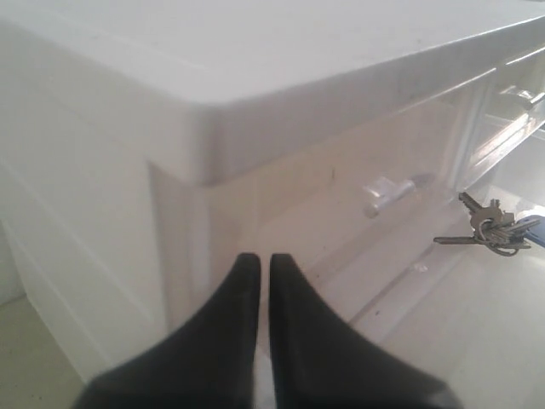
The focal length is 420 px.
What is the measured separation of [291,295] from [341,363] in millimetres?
28

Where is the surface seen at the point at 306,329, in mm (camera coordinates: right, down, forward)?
(6, 26, 76)

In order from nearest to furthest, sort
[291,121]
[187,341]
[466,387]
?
1. [187,341]
2. [291,121]
3. [466,387]

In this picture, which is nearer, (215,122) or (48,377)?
(215,122)

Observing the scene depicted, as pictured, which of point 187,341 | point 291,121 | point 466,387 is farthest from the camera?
point 466,387

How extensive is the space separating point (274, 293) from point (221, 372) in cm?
4.0

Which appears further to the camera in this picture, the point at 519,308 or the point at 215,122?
the point at 519,308

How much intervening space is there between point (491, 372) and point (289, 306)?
281 mm

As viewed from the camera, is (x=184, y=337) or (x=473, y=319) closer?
(x=184, y=337)

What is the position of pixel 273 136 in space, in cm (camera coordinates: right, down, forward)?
(0.1, -1.2, 10.2)

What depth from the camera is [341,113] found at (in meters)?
0.119

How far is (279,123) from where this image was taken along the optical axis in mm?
102

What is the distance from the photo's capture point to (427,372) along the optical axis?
0.295 m

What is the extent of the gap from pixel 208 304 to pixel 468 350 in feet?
0.962

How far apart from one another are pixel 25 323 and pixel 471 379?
1.090 ft

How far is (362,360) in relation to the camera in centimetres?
6.5

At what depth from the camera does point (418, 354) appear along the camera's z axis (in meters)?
0.307

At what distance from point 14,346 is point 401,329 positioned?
29.0cm

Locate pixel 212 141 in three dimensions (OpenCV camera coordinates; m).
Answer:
(-0.013, -0.010, 0.091)

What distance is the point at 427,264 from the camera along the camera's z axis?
377 millimetres

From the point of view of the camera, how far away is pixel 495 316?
0.341 meters

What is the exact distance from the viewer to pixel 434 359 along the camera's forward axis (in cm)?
30.5

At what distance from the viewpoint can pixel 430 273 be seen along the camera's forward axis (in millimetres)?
373
